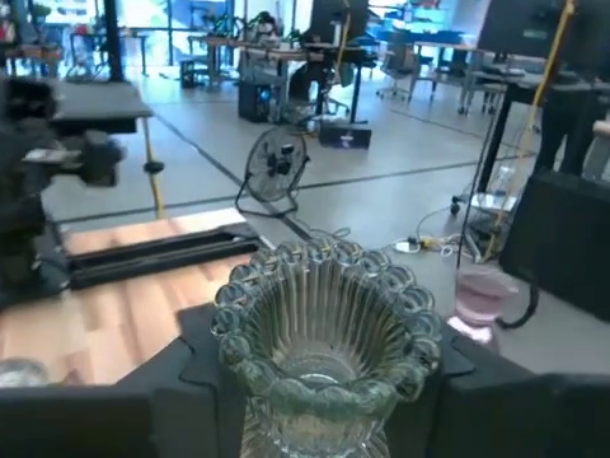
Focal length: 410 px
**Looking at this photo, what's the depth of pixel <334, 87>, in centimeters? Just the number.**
500.4

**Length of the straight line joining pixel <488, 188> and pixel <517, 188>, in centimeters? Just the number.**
36.1

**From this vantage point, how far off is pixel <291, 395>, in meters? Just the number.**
0.069

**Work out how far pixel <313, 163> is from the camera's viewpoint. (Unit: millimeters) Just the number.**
3902

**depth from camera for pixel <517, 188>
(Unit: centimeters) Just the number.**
293.3

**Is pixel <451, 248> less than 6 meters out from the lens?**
yes

